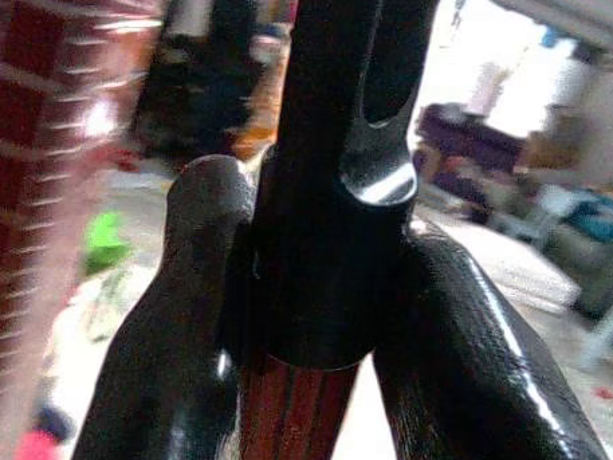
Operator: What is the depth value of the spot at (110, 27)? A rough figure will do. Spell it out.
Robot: thirty-nine centimetres
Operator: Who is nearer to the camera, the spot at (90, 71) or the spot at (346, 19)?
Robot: the spot at (346, 19)
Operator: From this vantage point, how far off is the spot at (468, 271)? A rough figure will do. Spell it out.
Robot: eight centimetres
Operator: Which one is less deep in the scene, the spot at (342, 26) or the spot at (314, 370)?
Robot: the spot at (342, 26)
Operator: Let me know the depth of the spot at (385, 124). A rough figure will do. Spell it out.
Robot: seven centimetres
